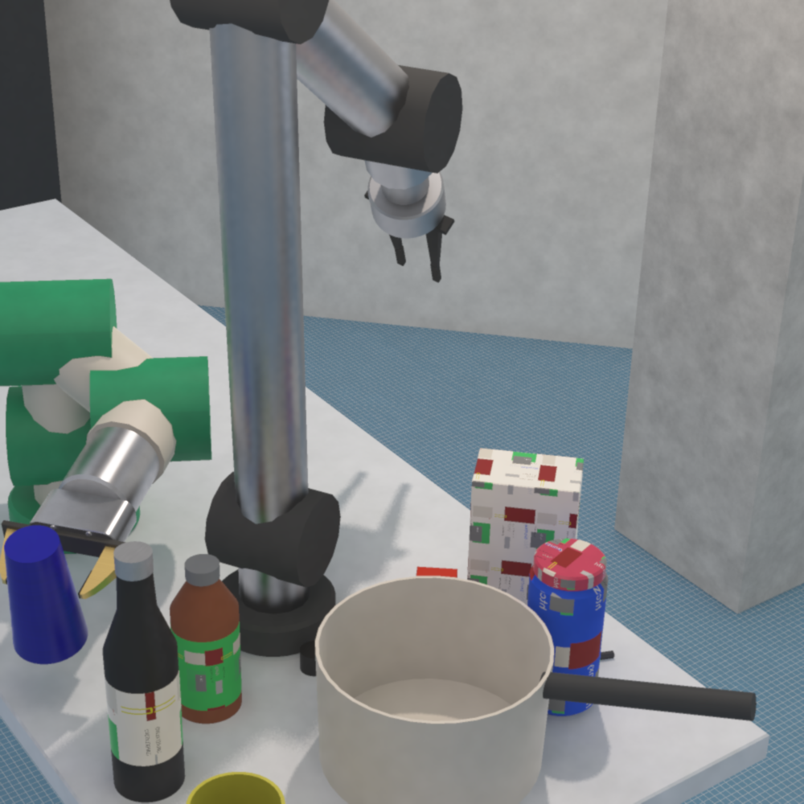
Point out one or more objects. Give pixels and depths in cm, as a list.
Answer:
- bottle (207, 643): 137.3 cm
- cup (42, 597): 133.8 cm

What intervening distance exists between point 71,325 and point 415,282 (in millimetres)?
2237

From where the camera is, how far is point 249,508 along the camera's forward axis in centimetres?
145.0

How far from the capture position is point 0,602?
1566mm

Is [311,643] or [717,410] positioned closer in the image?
[311,643]

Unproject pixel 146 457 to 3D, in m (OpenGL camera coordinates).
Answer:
(-0.237, -0.052, -1.480)

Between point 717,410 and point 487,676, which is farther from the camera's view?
point 717,410

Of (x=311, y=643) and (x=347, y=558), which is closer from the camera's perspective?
(x=311, y=643)

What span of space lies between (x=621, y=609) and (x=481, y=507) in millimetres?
1395

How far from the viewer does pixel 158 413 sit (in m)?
1.510

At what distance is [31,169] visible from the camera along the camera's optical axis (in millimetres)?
3454

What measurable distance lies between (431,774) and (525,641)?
0.565ft

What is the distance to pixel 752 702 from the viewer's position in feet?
4.065

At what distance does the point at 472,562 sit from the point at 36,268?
1.013 m

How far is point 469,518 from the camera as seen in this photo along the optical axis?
1.717 meters

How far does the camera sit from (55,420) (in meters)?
1.586

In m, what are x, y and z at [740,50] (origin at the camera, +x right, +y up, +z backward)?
(0.518, 0.538, -2.439)

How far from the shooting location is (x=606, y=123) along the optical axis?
3.455m
